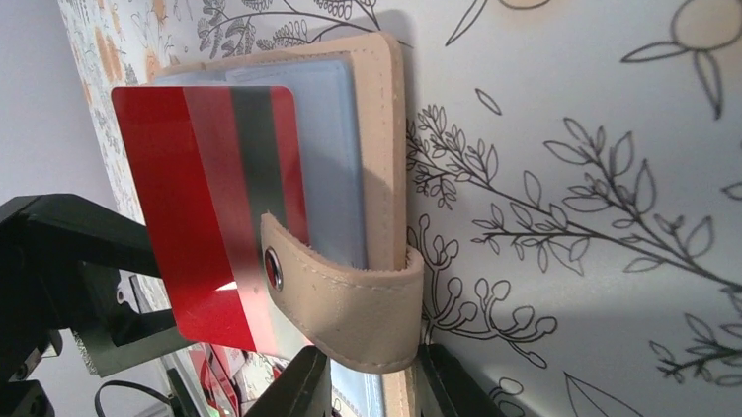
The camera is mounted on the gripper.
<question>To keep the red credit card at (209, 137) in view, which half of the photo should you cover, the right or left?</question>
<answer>right</answer>
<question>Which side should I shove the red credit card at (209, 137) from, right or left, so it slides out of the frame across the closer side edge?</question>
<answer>right</answer>
